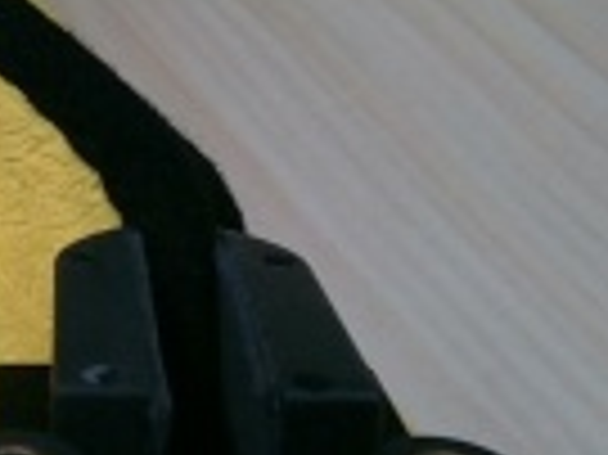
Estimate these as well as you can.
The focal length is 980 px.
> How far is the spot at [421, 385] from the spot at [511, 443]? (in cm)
Just about 1.8 cm.
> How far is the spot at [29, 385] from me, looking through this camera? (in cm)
8.4 cm or so.
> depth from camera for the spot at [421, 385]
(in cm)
Around 18.6 cm.
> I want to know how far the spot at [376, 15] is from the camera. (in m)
Close to 0.243 m.
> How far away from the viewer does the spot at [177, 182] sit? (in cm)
It's about 10.7 cm away.
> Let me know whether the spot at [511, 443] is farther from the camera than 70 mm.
Yes.
